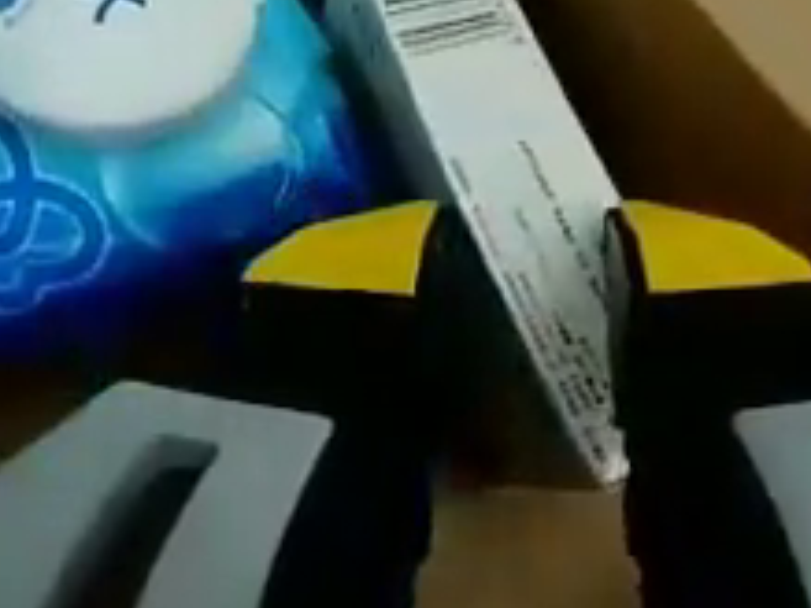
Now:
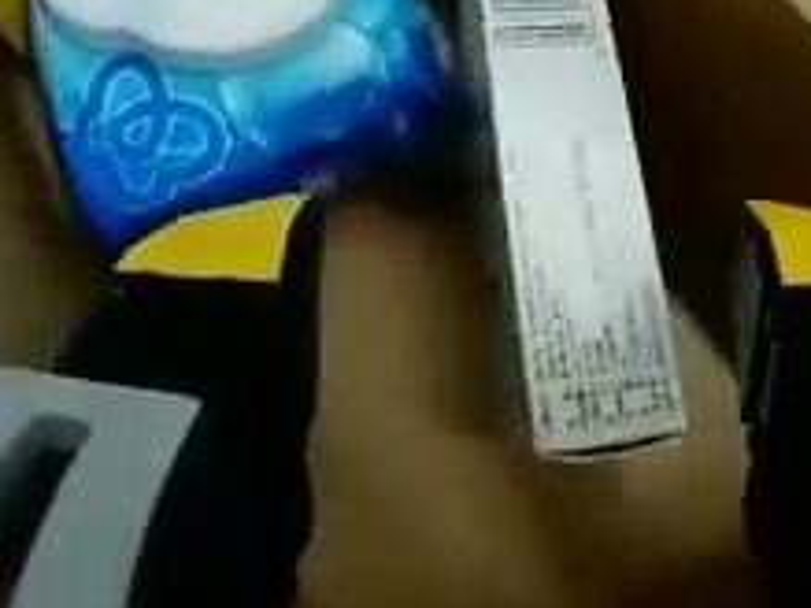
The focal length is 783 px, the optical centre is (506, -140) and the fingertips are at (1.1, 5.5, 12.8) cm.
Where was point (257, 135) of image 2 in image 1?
[143, 230]
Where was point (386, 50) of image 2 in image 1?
[304, 134]
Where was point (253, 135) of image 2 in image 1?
[139, 230]
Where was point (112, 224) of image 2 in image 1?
out of view
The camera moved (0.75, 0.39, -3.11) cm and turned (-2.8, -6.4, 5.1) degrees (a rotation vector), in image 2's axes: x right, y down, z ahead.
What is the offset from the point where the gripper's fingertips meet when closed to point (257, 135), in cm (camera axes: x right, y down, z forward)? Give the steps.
In image 1: (143, 230)
Lens distortion: too large to triangulate
Estimated depth: about 15.0 cm
Right of the camera: about -5.2 cm
Down from the camera: about 5.7 cm
Offset = (right, down, depth) - fingertips = (-5.2, 5.7, 15.0) - (1.1, 5.5, 12.8) = (-6.3, 0.2, 2.2) cm
Between the fingers? no
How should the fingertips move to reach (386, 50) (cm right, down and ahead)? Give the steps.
In image 1: (304, 134)
Lens distortion: too large to triangulate
Estimated depth: about 16.5 cm
Right of the camera = (x - centre x) * depth / focal length = (386 - 506) * 16.5 / 783 = -2.5 cm
Down from the camera = (y - centre y) * depth / focal length = (50 - (-140)) * 16.5 / 783 = 4.0 cm
Offset = (right, down, depth) - fingertips = (-2.5, 4.0, 16.5) - (1.1, 5.5, 12.8) = (-3.6, -1.5, 3.7) cm
Between the fingers? no
